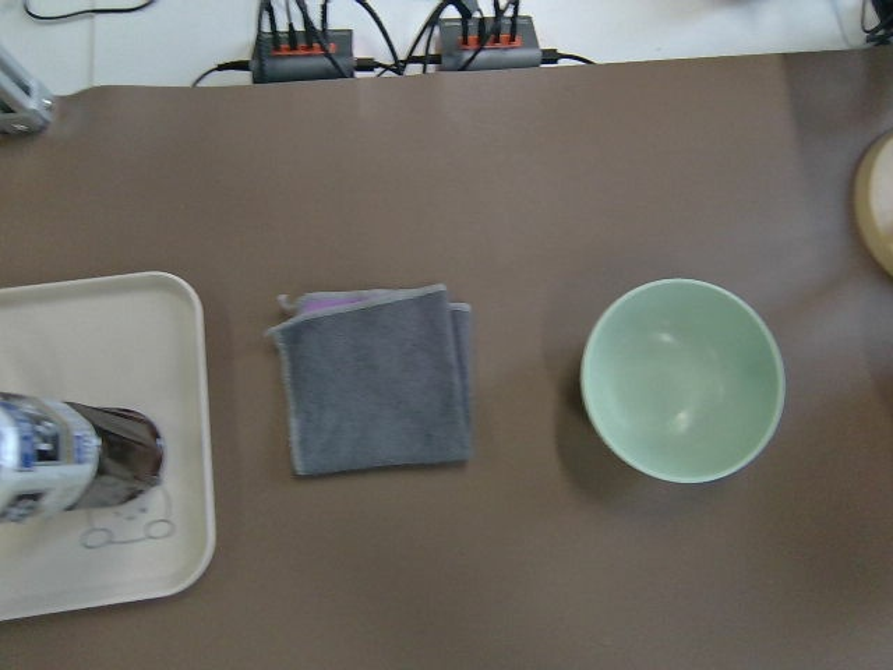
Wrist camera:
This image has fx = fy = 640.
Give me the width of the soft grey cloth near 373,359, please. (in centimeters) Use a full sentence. From the image, the width of the soft grey cloth near 373,359 is estimated at 13.3 cm.
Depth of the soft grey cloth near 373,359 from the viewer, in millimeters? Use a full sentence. The z-distance from the camera to the soft grey cloth near 373,359 is 464 mm.
